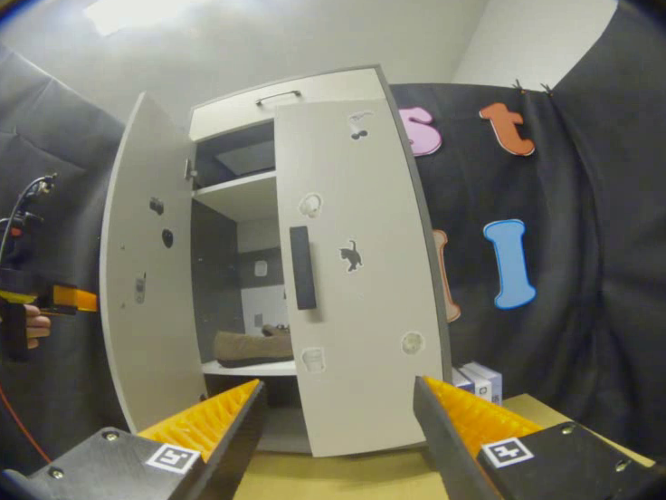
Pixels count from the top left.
| farther target (pixel (554, 263), pixel (179, 393)) | pixel (554, 263) |
| farther target (pixel (368, 189), pixel (262, 214)) | pixel (262, 214) |
| farther target (pixel (293, 262), pixel (516, 270)) | pixel (516, 270) |
| pixel (368, 189) / pixel (108, 235) distance | 44.9 centimetres |
| pixel (108, 235) depth estimate | 33.4 centimetres |
| dist pixel (262, 214) to pixel (516, 270) | 82.1 centimetres |
